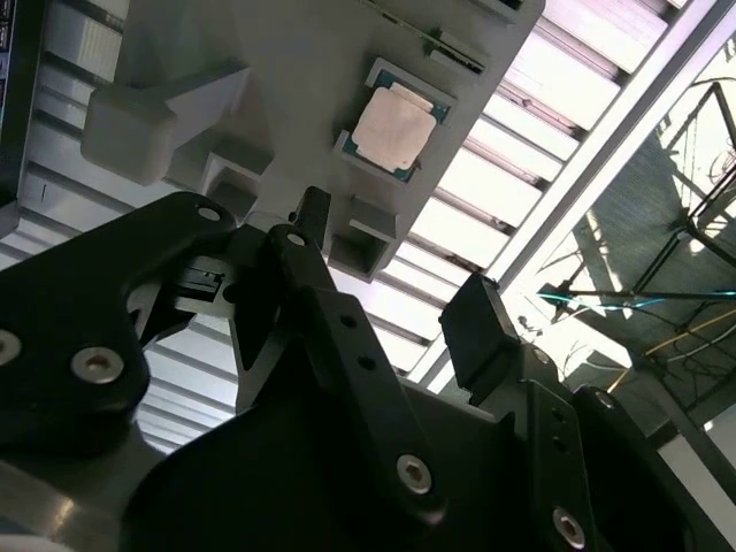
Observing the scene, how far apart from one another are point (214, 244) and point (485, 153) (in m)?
0.251

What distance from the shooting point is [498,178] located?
12.53 inches

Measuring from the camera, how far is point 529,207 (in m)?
0.328

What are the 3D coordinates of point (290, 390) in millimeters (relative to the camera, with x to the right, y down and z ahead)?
(-13, 20, 79)

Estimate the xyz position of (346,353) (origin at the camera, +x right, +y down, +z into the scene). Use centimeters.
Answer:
(-0.3, 1.4, 7.8)

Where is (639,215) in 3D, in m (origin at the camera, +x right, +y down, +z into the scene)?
(0.733, -0.156, 1.208)

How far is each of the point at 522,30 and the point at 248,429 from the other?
11.06 inches

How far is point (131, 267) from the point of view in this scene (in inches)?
3.10

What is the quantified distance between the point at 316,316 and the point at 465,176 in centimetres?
25.8

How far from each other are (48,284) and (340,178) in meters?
0.257

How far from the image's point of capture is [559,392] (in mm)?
109

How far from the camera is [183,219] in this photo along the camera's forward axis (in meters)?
0.099

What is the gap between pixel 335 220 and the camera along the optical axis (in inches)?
12.96

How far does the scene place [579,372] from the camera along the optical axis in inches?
57.72

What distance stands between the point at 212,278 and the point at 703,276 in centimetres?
154.4

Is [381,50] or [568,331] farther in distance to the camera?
[568,331]

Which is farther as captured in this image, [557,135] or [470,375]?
[557,135]

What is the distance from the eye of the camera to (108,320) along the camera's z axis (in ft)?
0.219

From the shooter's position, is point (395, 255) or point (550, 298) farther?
point (550, 298)

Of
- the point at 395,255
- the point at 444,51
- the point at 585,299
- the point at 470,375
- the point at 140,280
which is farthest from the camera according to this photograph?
the point at 585,299

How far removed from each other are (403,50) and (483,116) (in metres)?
0.068

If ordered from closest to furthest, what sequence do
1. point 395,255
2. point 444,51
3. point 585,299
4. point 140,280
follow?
point 140,280, point 444,51, point 395,255, point 585,299

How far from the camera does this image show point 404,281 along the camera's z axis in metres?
0.362
